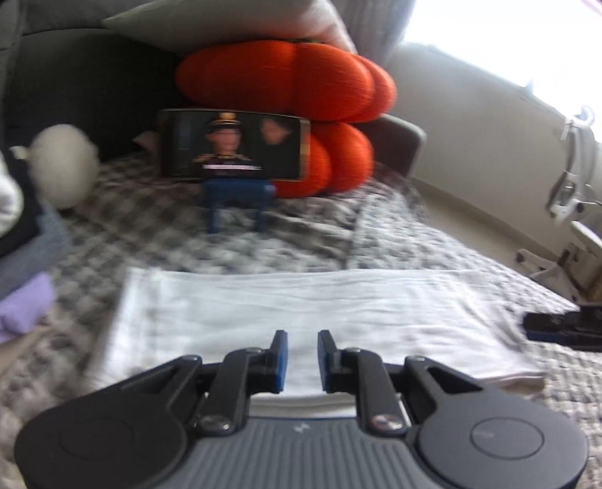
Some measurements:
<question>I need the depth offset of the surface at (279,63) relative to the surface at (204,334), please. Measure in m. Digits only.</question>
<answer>0.136</answer>
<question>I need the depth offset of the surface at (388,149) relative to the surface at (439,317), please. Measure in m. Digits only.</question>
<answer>0.363</answer>
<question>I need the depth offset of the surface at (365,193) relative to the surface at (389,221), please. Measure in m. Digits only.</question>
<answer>0.066</answer>
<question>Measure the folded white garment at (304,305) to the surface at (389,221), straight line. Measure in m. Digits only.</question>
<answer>0.258</answer>
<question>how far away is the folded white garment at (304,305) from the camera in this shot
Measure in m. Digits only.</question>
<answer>0.227</answer>
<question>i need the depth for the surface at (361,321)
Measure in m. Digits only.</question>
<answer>0.220</answer>
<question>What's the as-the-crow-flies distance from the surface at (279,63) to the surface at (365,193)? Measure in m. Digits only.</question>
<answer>0.266</answer>
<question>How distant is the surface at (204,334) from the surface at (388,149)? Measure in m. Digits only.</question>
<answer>0.555</answer>
